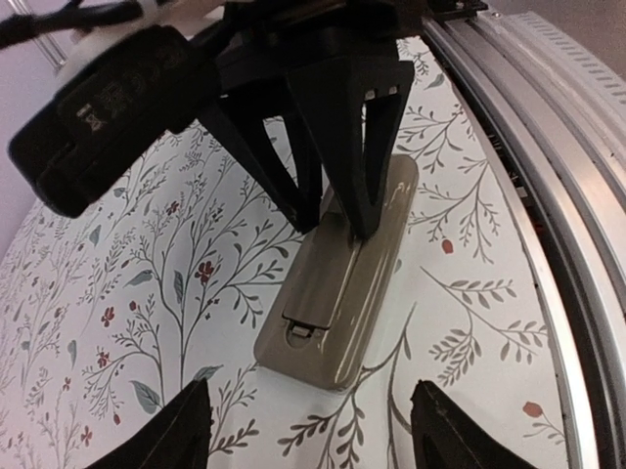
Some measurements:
depth of the floral cloth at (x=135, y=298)
[A] 22 cm
[B] 46 cm
Answer: [A] 22 cm
Give the lateral move that would center the gripper on the floral cloth.
[A] left: 13 cm
[B] right: 13 cm
Answer: [A] left: 13 cm
